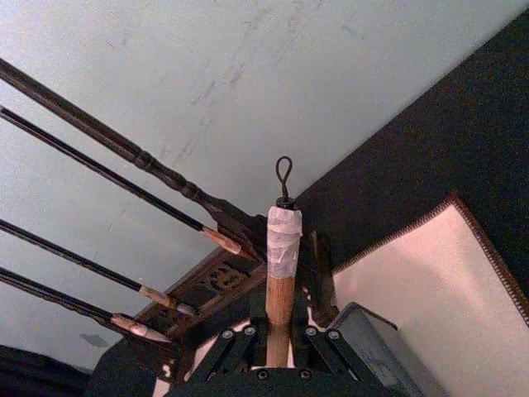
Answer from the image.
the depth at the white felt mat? Looks like 21.7 cm.
